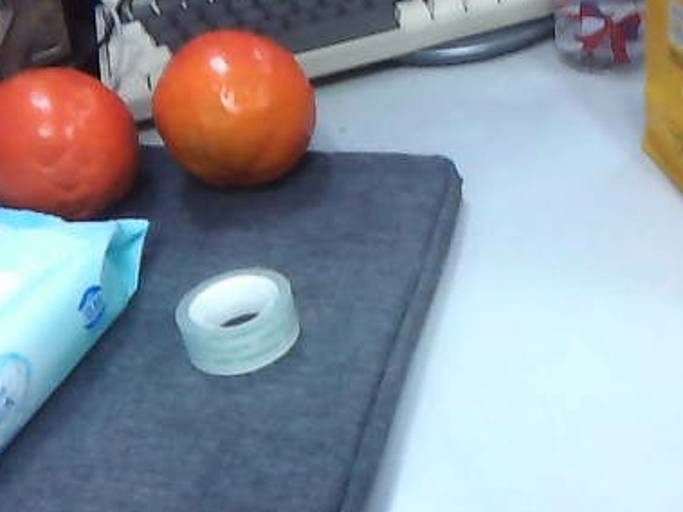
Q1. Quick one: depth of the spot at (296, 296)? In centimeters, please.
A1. 35.9 cm

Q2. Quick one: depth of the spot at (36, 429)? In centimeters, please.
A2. 32.3 cm

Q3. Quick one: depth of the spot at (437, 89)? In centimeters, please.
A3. 53.7 cm

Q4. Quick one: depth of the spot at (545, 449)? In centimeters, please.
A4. 29.8 cm

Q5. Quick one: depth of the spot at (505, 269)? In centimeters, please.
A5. 38.2 cm

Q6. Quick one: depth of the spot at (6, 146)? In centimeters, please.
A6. 40.3 cm

